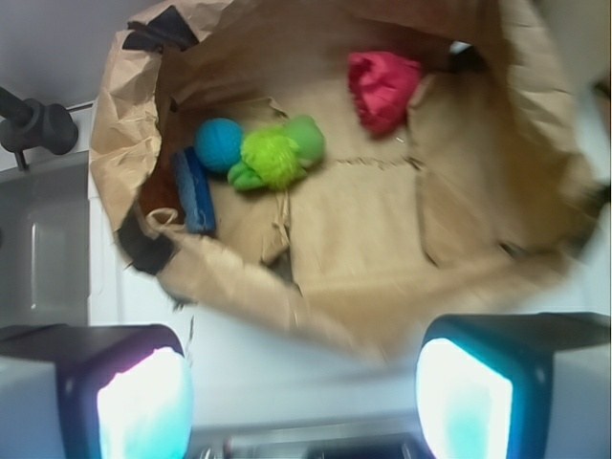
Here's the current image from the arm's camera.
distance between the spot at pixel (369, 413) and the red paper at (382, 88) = 230 mm
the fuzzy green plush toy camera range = 222 mm
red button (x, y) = not in the image
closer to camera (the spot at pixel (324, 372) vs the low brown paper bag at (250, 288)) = the low brown paper bag at (250, 288)
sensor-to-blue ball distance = 226 mm
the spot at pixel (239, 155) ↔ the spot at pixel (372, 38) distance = 139 mm
